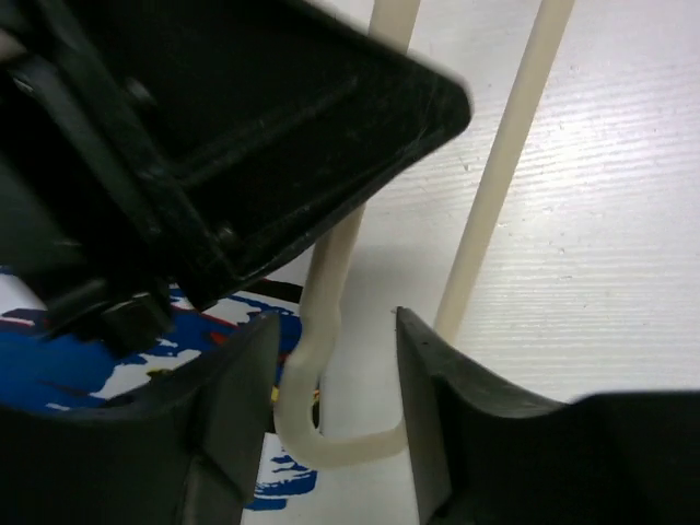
For the log: distance between the trousers at x=66, y=373 and the spot at pixel x=654, y=59?
[A] 14.0 inches [B] 19.8 inches
A

How much distance separates the camera from the trousers at x=66, y=373?
[A] 9.5 inches [B] 6.1 inches [C] 14.7 inches [D] 4.0 inches
A

i need the depth for the spot at pixel x=244, y=259
[A] 5.3 inches [B] 3.6 inches [C] 8.0 inches
B

